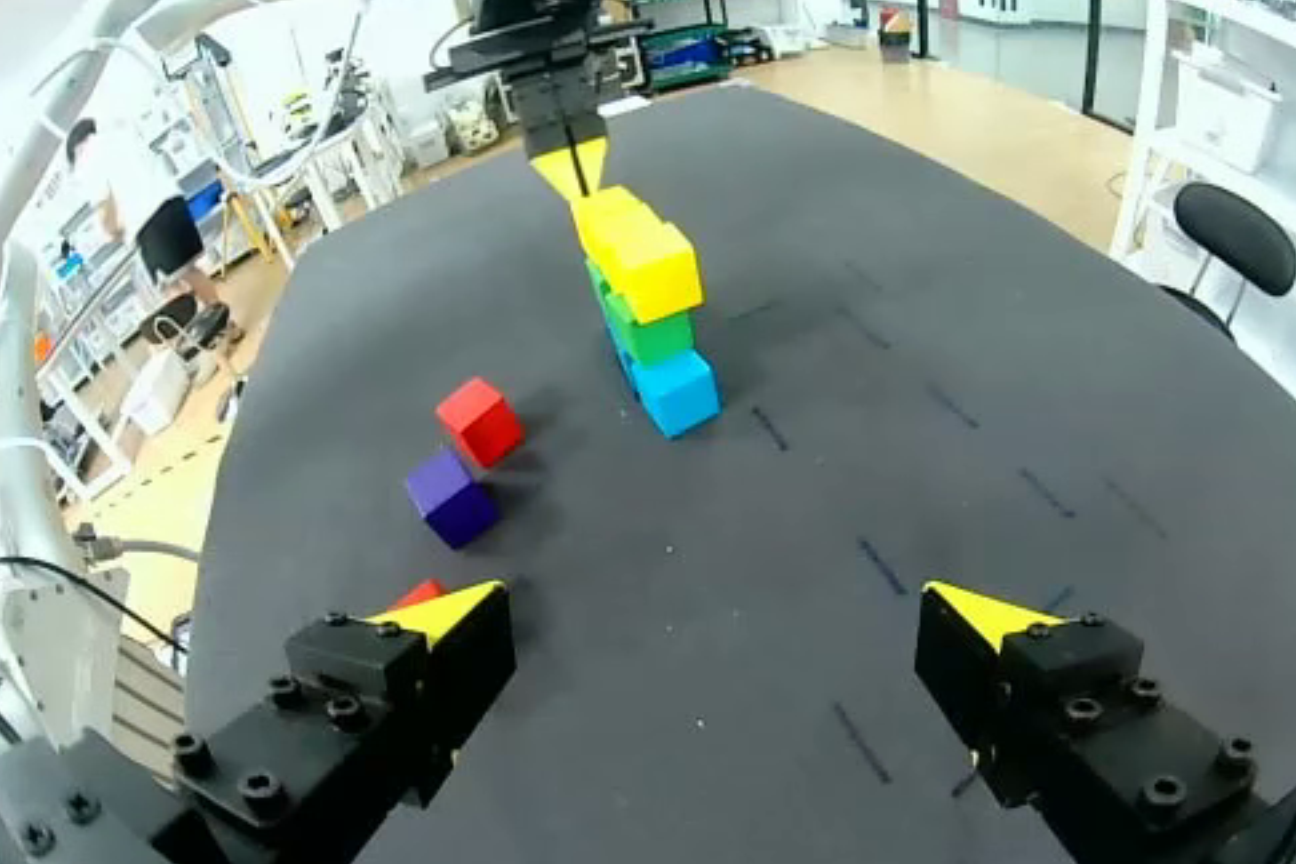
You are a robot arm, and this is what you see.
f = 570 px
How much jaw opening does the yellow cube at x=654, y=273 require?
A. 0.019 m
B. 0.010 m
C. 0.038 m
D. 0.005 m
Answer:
C
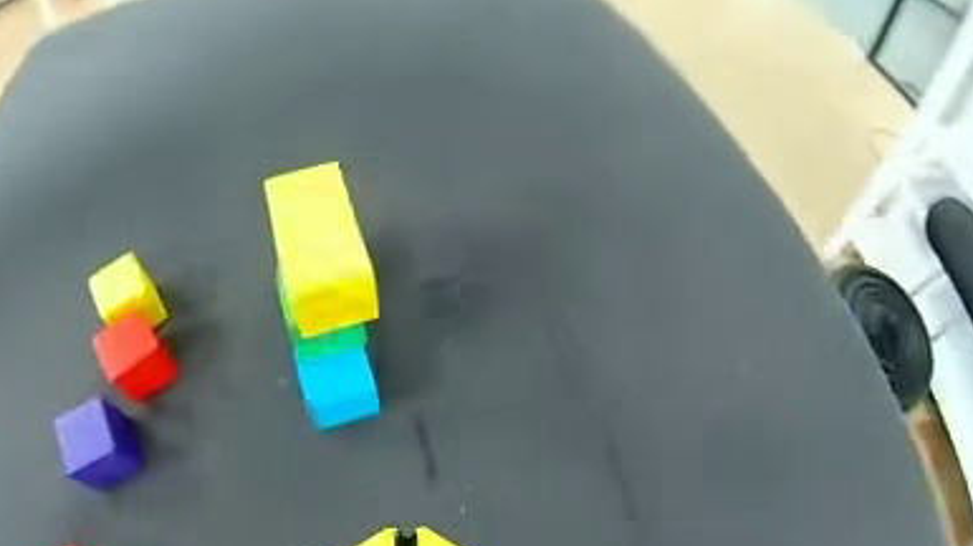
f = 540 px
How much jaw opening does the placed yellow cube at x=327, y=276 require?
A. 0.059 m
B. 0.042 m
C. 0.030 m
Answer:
C
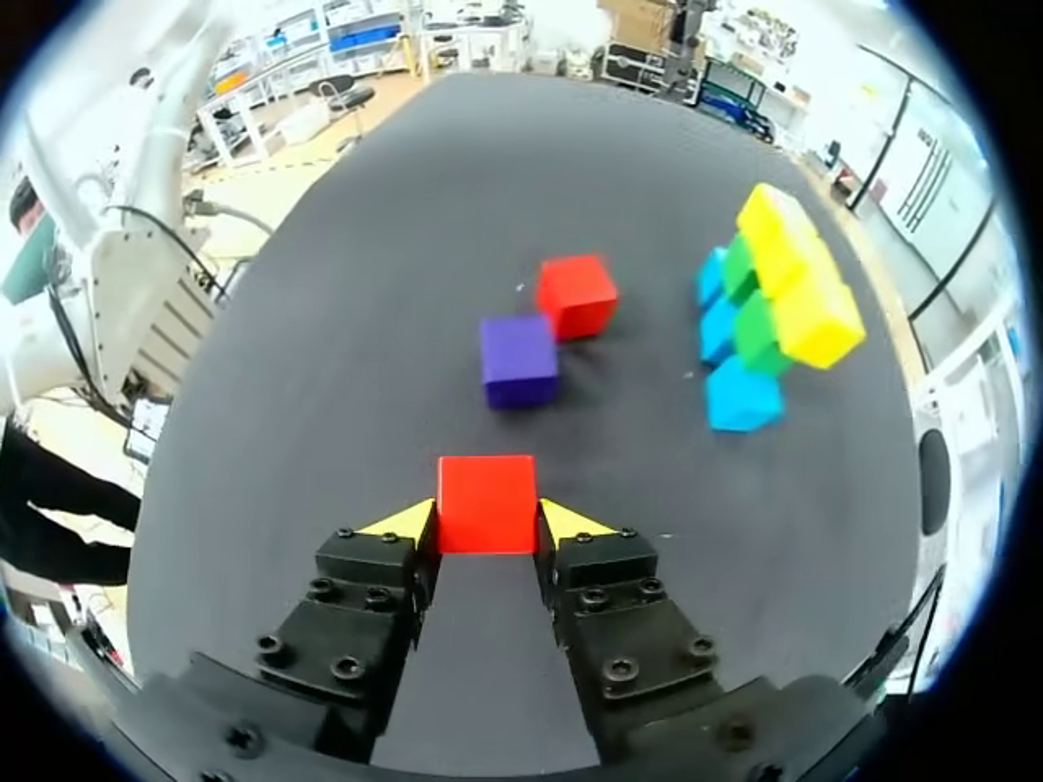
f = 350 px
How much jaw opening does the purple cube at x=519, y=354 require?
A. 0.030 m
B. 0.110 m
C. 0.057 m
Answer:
A
